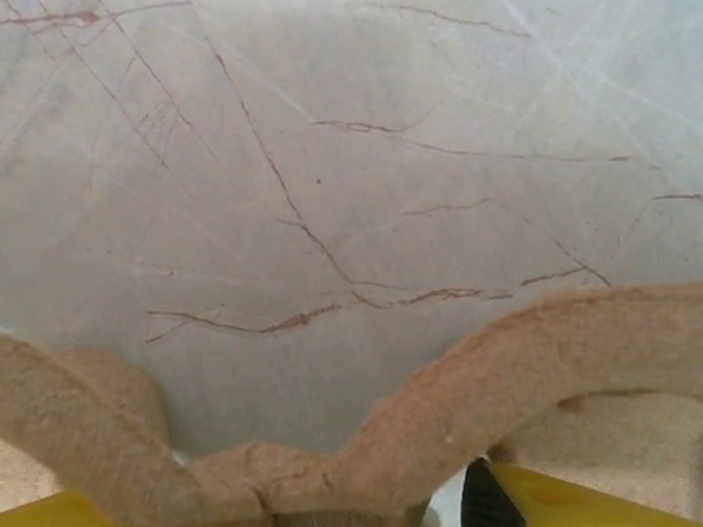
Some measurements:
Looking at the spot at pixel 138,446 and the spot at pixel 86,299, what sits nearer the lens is the spot at pixel 138,446.
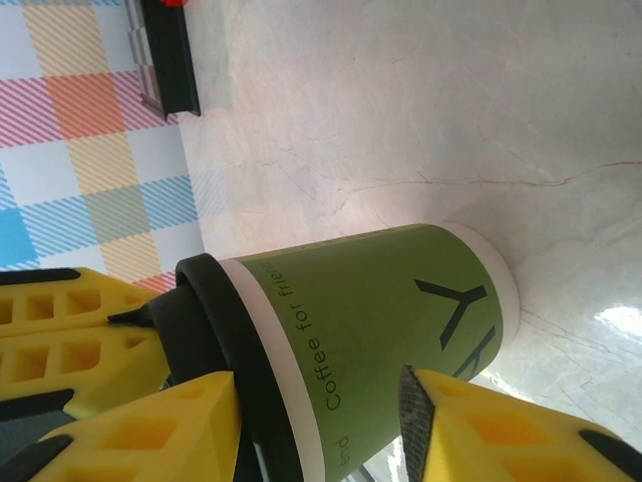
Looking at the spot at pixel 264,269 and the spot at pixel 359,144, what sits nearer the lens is the spot at pixel 264,269.
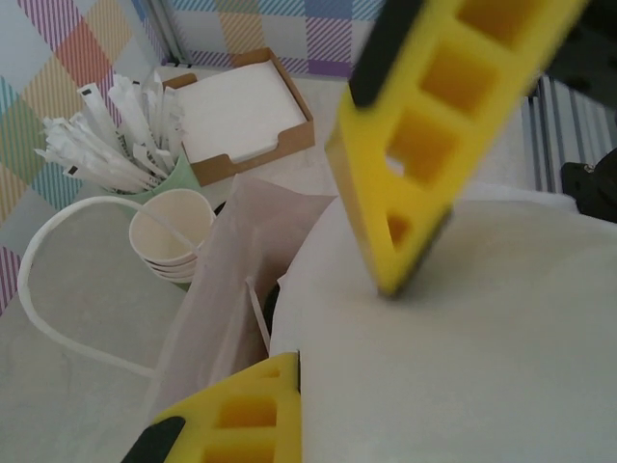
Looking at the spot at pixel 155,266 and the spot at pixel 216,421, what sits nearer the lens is the spot at pixel 216,421.
